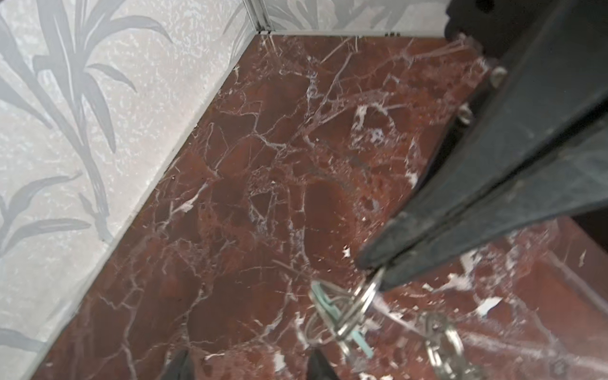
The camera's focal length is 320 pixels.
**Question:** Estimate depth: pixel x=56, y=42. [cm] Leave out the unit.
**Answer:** 42.9

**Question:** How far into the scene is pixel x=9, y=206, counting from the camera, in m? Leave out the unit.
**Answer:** 0.419

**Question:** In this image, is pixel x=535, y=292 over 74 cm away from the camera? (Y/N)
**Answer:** N.

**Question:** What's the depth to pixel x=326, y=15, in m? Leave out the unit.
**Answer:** 0.748

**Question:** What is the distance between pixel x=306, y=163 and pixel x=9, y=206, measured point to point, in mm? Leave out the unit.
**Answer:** 468

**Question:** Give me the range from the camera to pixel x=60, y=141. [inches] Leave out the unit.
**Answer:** 18.3

